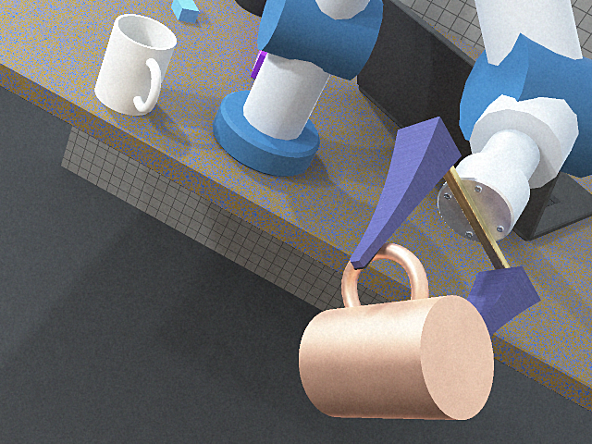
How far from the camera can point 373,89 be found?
1.097 meters

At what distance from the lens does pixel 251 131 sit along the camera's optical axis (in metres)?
0.857

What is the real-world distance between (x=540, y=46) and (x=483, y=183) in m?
0.145

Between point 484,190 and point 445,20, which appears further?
point 445,20

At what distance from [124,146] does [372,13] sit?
0.293m

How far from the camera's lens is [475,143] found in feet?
2.048

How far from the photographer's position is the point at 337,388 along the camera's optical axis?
46.1 centimetres

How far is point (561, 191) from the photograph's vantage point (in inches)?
44.12

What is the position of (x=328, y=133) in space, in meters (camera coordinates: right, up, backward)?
(0.041, 0.112, -0.999)

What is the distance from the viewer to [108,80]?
830mm

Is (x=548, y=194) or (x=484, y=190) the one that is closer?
(x=484, y=190)

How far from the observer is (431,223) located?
93.7 centimetres

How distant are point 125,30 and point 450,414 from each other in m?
0.588

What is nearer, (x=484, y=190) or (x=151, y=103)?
(x=484, y=190)

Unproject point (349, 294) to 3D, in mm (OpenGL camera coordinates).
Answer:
(33, -45, -495)

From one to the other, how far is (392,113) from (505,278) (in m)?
0.571

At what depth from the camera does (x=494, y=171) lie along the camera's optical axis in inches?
21.50

